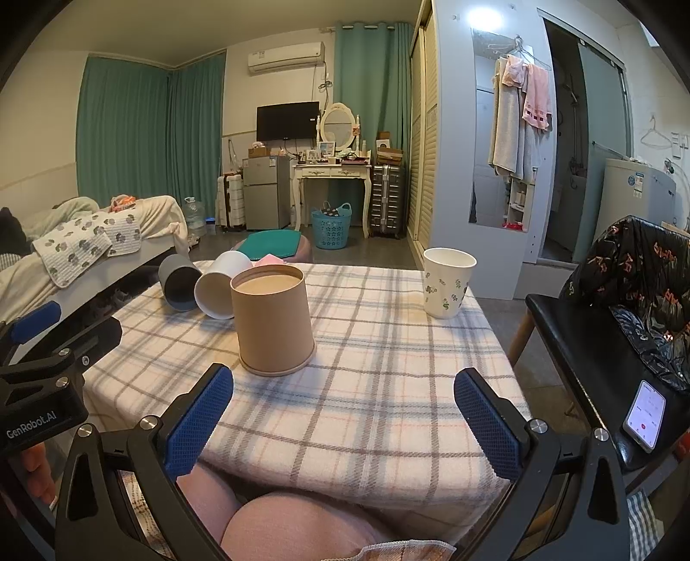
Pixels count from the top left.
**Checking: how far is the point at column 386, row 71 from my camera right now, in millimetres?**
2104 millimetres.

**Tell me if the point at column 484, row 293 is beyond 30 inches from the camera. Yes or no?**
Yes.

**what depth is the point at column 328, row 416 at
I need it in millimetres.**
207 millimetres.

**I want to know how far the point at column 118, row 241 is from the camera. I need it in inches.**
40.3 inches.

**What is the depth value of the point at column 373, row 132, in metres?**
2.428 metres.

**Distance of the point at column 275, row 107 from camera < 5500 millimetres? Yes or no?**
Yes.

